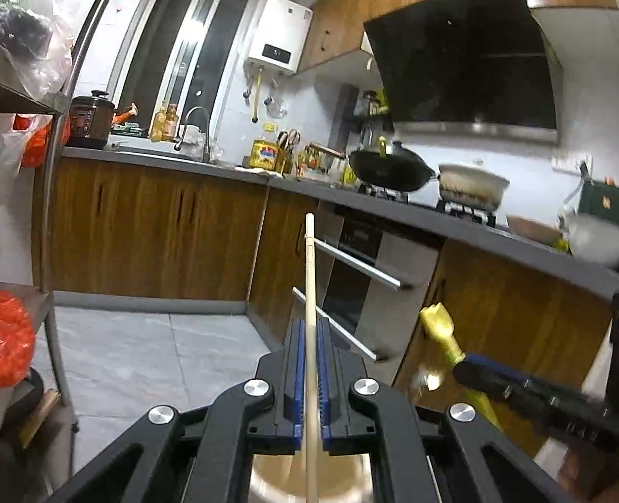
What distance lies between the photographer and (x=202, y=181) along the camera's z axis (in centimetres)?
136.1

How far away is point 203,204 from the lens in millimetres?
1397

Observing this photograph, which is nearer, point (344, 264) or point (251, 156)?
point (344, 264)

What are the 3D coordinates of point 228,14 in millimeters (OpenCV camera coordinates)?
(-589, -1742, 1682)

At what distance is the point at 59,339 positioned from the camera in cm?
93.8

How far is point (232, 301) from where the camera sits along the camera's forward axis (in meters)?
1.623

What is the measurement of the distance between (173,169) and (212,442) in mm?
1424

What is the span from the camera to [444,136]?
127.7 centimetres

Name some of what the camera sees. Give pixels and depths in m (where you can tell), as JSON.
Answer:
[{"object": "yellow utensil", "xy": [440, 326], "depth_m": 0.190}, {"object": "wooden chopstick", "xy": [310, 271]}]

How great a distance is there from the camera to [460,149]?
1212 millimetres

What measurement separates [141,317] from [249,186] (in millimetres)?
868

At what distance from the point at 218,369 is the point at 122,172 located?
967 millimetres

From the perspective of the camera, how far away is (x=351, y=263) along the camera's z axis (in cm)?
87.2

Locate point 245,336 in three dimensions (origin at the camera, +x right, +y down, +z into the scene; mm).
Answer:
(-322, 428, 1478)

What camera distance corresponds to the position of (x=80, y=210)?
1.096m

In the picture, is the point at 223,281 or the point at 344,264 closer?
the point at 344,264

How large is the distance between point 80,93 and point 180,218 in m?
1.034

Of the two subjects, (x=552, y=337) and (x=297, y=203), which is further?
(x=297, y=203)
